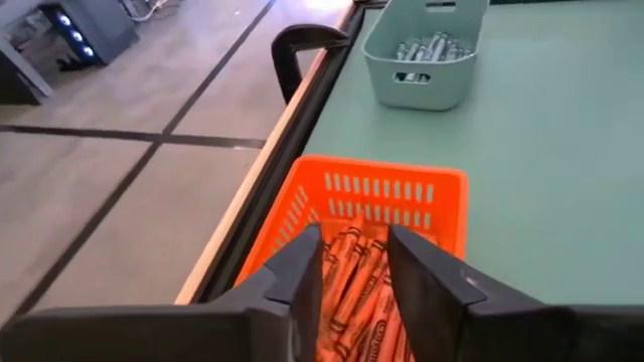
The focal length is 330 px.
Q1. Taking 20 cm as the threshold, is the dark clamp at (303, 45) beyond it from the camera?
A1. yes

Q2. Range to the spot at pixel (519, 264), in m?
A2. around 0.231 m

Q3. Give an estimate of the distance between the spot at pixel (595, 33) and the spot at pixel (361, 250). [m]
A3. around 0.383 m

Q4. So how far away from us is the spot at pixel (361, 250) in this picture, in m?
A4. around 0.241 m

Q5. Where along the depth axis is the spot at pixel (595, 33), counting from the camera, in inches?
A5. around 14.6 in

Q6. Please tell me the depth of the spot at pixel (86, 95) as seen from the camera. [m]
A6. around 2.199 m

